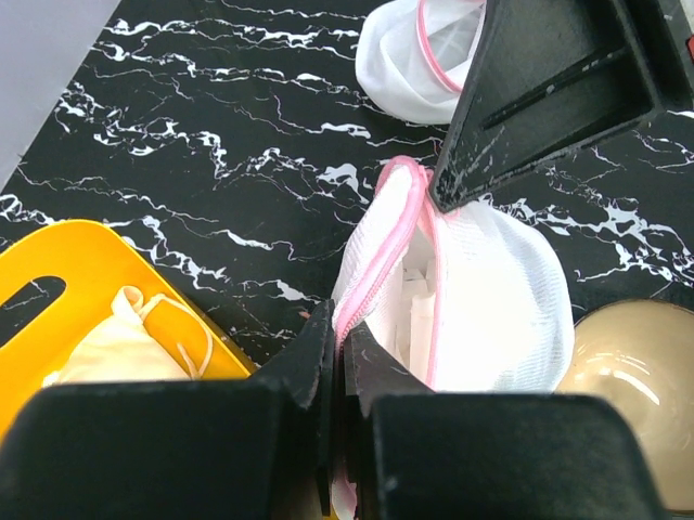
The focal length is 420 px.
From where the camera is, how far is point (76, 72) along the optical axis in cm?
50.1

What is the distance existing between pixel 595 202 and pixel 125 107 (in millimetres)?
499

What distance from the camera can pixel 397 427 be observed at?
0.115 ft

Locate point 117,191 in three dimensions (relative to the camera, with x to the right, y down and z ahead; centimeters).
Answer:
(-24.0, -7.6, 43.5)

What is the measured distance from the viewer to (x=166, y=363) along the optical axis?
0.33m

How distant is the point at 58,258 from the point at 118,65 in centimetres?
30.6

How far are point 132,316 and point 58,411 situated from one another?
1.176 ft

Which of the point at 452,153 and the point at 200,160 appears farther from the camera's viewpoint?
the point at 200,160

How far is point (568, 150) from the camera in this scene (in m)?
0.15

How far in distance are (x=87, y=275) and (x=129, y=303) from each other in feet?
0.14

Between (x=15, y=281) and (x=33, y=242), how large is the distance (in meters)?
0.04

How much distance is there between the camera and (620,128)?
0.457 ft

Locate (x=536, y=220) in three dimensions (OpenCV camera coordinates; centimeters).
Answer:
(16.8, -3.9, 37.7)

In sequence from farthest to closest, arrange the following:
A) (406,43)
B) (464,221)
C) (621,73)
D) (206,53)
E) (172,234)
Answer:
1. (206,53)
2. (172,234)
3. (406,43)
4. (464,221)
5. (621,73)

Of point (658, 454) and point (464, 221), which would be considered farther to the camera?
point (658, 454)

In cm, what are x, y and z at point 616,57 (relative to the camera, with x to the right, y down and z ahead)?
(8.5, -6.5, 13.2)

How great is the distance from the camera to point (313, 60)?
468 mm

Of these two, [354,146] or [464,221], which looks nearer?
[464,221]

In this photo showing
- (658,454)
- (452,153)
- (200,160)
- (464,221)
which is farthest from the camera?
(200,160)

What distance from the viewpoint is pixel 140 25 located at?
1.696ft

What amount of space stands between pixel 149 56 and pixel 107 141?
0.12 m

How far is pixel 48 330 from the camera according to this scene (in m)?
0.34

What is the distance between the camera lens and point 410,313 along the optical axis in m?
0.18
